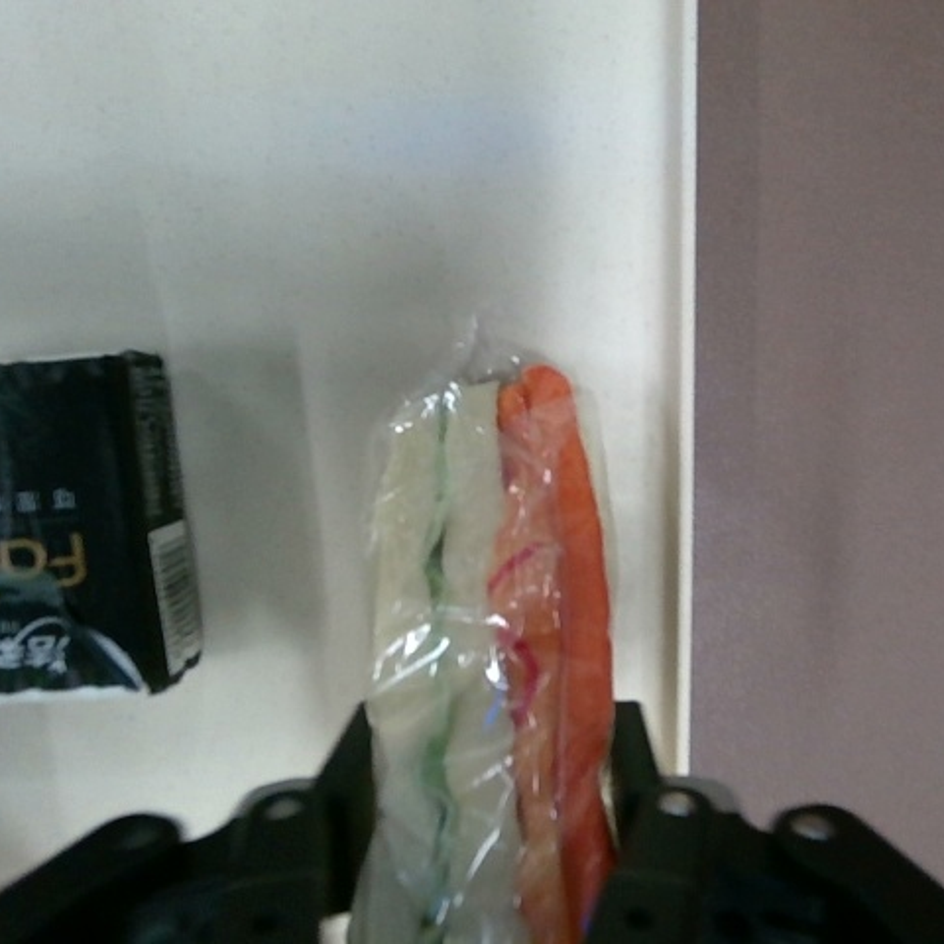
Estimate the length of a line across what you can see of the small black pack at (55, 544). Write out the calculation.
Physical size ≈ 6.8 cm
Edge pixels: (51, 360), (59, 691)
Size in pixels = √((59 - 51)² + (691 - 360)²) = 331 px
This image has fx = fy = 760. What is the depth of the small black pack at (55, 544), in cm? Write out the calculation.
Distance from the camera = focal length · physical size / size in pixels = 760 · 6.8 / 331 = 15.6 cm
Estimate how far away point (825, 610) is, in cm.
20.2
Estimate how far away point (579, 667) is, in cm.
14.2
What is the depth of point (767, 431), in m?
0.195
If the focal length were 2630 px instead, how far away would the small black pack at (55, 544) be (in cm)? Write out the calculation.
Distance from the camera = focal length · physical size / size in pixels = 2630 · 6.8 / 331 = 54.0 cm
